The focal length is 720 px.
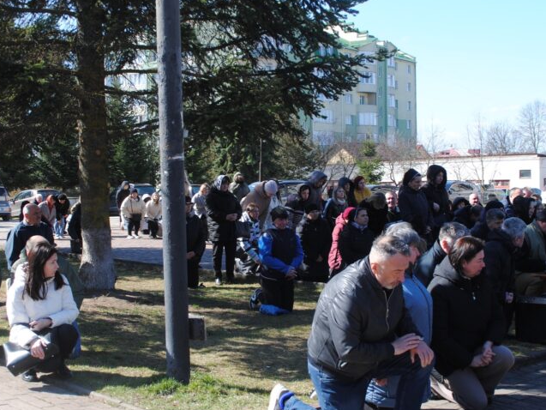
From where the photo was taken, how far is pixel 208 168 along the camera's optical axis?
1615 inches

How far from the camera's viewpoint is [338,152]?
50.8 metres

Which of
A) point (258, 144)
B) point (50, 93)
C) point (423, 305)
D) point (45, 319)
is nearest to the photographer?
point (423, 305)

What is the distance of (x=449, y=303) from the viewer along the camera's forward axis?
620cm

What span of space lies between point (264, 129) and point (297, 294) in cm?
346

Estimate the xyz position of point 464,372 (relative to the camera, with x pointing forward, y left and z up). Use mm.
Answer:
(6283, -1662, -1459)

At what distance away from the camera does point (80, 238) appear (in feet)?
58.6

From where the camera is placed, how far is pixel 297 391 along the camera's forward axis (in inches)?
267

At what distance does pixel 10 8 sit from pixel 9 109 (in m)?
1.56

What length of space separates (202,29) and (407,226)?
6.37m

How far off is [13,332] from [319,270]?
18.9 feet

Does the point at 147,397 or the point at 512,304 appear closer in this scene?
the point at 147,397

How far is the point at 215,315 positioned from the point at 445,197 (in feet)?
15.1

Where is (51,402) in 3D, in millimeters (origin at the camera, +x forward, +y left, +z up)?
(6327, 1986, -1768)

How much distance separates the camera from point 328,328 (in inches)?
204

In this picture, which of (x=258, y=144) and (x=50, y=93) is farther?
(x=258, y=144)

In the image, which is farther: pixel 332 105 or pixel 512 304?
pixel 332 105

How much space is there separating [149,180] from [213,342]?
31833mm

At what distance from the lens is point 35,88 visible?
8942 millimetres

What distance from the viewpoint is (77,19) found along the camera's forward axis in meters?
10.5

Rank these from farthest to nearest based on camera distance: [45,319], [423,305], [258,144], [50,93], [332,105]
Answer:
[332,105] → [258,144] → [50,93] → [45,319] → [423,305]

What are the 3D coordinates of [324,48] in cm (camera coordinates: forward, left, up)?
(1141, -81, 246)

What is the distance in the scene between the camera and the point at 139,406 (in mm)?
6134
